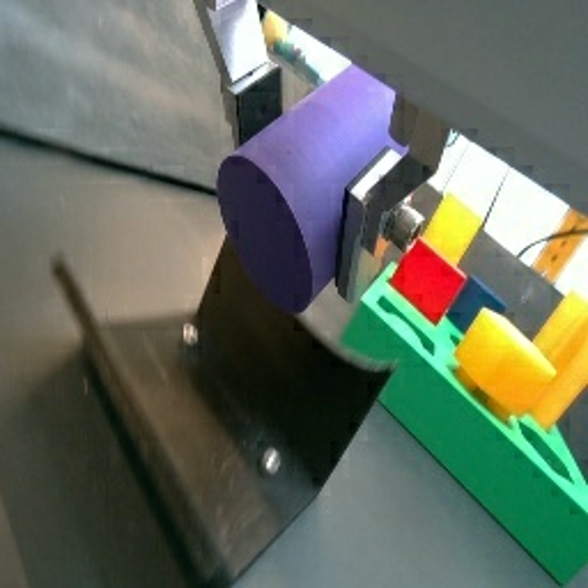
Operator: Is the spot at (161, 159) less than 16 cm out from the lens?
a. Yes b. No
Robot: b
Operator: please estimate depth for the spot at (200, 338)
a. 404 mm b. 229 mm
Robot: b
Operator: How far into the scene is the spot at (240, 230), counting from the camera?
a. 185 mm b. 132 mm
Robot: b
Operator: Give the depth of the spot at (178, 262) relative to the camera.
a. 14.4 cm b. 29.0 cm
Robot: b
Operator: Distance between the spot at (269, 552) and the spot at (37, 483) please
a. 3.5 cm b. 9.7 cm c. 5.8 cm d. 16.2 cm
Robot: b
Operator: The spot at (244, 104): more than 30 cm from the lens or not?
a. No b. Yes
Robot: a
